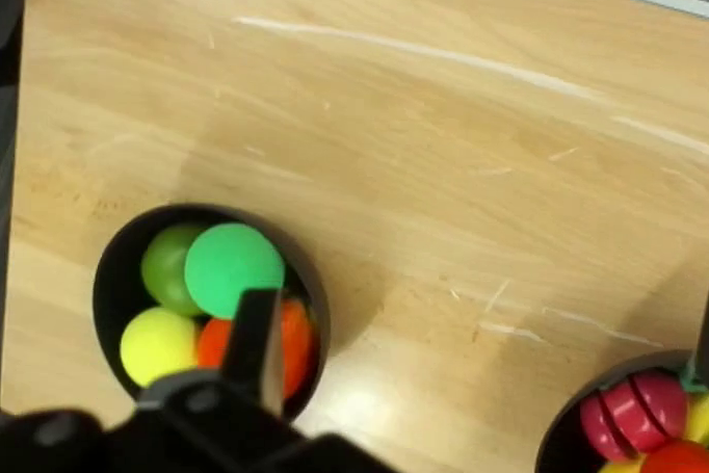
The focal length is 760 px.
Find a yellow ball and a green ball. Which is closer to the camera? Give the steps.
Yellow ball: pixel (160, 333), depth ~ 51.5 cm
Green ball: pixel (235, 262), depth ~ 44.8 cm
Depths: 44.8 < 51.5
Closer: green ball
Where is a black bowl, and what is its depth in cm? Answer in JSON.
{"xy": [124, 298], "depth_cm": 53.8}
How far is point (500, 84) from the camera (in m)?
0.46
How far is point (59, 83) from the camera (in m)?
0.56
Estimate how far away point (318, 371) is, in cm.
51.1
